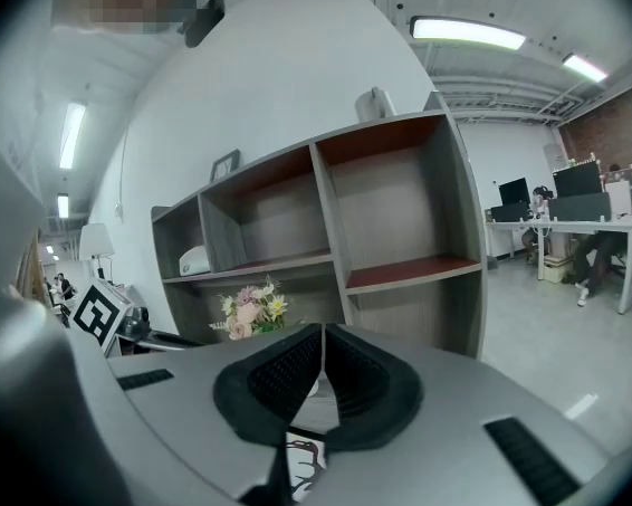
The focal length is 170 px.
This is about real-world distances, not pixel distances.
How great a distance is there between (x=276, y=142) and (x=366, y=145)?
0.28 m

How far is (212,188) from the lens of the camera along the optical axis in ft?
1.19

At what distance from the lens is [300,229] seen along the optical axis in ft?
1.44

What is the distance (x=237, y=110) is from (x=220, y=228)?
43.8cm

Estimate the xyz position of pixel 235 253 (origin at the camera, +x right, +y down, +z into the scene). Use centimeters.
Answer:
(-23.5, 0.2, 46.7)

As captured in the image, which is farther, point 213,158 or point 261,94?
point 213,158

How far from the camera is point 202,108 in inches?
19.97

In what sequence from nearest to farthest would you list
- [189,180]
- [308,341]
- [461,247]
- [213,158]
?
[308,341], [461,247], [213,158], [189,180]

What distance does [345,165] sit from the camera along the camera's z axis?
0.38 metres

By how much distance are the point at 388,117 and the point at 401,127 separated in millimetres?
38

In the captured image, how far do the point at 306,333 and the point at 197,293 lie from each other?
70.2 centimetres

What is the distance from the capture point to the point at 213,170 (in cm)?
49.1

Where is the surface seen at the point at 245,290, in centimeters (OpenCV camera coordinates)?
(-15.2, 8.2, 34.6)

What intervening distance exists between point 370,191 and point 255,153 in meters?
0.36

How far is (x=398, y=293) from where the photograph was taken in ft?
1.28

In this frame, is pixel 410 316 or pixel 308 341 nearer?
pixel 308 341

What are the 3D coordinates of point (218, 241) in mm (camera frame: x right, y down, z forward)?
(-258, -27, 414)

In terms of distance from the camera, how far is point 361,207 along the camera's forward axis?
385 mm

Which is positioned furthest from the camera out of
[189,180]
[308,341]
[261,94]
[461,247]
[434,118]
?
[189,180]

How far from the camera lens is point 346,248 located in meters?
0.38

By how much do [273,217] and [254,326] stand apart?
11.41 inches

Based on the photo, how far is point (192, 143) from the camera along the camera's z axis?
54.1cm

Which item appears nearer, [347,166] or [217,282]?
[347,166]
